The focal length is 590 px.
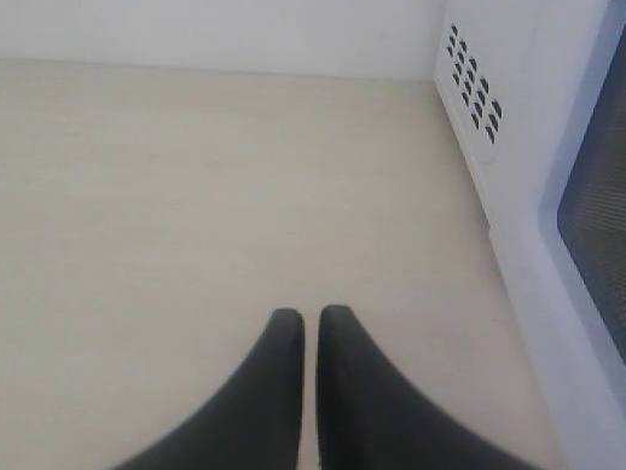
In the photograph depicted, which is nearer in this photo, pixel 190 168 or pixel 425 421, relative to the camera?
pixel 425 421

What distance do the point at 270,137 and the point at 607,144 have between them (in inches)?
12.78

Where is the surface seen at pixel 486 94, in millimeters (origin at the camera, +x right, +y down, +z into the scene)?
(135, -109, 461)

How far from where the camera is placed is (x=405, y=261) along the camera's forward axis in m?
0.423

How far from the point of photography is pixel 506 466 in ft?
0.210

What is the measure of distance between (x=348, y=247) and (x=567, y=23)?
7.88 inches

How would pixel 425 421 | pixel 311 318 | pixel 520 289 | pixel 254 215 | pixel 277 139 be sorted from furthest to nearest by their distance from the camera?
pixel 277 139
pixel 254 215
pixel 520 289
pixel 311 318
pixel 425 421

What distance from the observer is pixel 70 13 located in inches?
24.26

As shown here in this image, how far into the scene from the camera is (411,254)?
1.408 feet

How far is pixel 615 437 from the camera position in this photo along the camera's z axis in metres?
0.256

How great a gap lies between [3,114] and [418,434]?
1.916 ft

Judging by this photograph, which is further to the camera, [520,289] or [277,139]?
[277,139]

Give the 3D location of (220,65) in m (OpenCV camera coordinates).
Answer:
(-0.102, -0.187, 0.652)

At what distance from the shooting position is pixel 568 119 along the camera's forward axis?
1.014ft

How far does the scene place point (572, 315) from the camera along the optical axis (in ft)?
0.977

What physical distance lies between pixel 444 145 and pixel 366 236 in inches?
6.56

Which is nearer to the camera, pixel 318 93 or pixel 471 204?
pixel 471 204

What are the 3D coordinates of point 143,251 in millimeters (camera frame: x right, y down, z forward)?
(-118, 12, 415)

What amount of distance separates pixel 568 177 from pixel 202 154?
31.0 centimetres

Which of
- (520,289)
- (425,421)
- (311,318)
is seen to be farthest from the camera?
(520,289)

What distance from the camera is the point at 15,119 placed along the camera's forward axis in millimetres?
549

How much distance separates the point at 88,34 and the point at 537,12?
468 millimetres

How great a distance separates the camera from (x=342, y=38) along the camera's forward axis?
2.056ft
